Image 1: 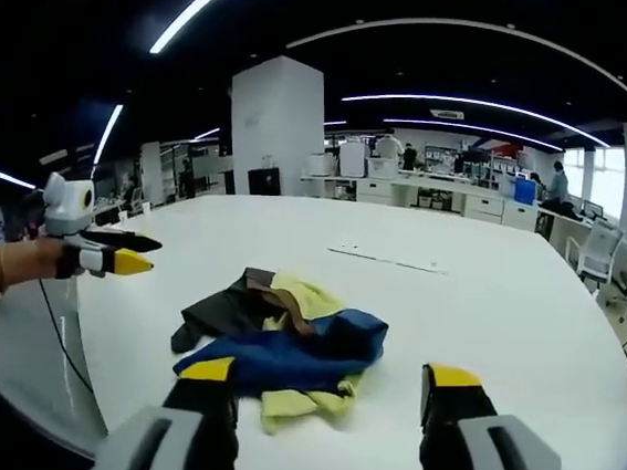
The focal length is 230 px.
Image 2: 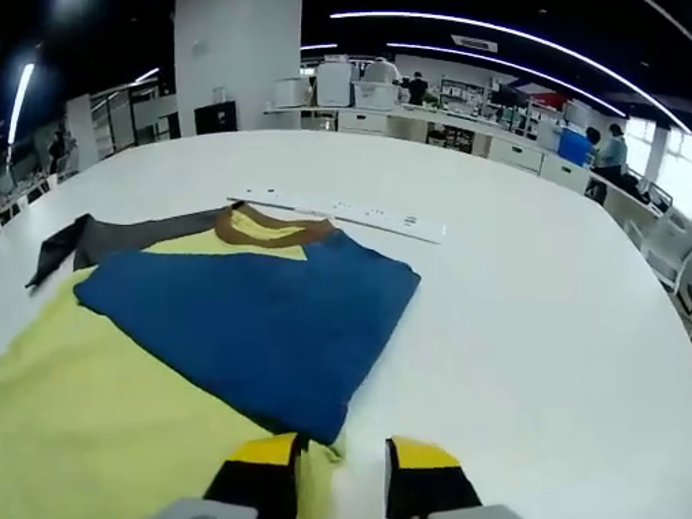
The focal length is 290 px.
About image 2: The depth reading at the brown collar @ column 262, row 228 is eleven inches.
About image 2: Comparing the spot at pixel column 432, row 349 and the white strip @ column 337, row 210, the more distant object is the white strip @ column 337, row 210.
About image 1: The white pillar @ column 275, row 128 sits one hundred nine inches from the camera.
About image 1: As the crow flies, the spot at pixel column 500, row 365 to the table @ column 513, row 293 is nine inches.
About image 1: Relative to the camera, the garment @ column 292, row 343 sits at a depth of ten inches.
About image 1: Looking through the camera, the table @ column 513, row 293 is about thirteen inches away.
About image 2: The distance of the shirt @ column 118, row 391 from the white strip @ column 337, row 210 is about twelve inches.
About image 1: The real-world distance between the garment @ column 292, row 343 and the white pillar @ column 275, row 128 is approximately one hundred seventeen inches.
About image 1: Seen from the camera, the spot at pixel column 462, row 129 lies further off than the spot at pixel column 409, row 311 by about one hundred eighty-five inches.
